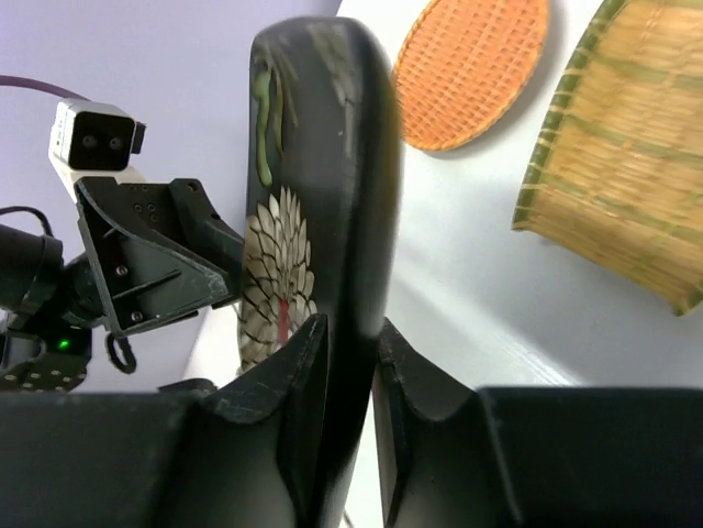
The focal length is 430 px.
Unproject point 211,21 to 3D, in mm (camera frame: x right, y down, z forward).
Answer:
(-187, -331, 589)

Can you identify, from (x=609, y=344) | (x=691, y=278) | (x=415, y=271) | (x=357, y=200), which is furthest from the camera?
(x=415, y=271)

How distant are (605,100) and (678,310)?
0.151 m

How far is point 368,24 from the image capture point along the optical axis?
1.838ft

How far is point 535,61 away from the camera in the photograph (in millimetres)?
339

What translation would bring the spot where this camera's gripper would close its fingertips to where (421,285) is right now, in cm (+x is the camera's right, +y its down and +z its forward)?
(7.2, 0.2, 27.4)

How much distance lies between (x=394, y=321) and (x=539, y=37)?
28.0cm

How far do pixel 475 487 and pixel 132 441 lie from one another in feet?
0.084

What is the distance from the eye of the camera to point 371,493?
433 mm

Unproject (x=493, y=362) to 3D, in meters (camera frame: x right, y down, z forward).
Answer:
(0.119, 0.081, 0.350)

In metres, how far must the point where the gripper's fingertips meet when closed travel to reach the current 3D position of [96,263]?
0.177

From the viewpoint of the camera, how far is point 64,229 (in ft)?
2.056

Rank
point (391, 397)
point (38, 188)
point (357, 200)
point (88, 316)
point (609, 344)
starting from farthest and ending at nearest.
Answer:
point (38, 188), point (88, 316), point (609, 344), point (357, 200), point (391, 397)

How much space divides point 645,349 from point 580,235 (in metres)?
0.081

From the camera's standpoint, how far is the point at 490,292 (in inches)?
14.29

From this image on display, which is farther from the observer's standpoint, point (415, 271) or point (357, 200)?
point (415, 271)

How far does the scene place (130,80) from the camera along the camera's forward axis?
577mm

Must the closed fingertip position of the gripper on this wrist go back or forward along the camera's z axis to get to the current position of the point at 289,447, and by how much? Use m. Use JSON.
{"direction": "back", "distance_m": 0.087}

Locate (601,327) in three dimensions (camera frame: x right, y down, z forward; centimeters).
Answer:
(17.3, 4.4, 29.2)

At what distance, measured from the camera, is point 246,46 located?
0.627m

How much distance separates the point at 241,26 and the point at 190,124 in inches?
6.18

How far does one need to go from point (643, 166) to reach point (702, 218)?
51 millimetres

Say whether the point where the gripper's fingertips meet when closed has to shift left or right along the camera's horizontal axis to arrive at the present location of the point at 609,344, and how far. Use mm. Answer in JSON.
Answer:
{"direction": "right", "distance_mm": 175}

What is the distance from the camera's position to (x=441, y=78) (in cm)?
43.4

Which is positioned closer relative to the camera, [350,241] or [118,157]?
[350,241]

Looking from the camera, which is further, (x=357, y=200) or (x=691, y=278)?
(x=691, y=278)

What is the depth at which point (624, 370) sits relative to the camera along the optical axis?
278 mm
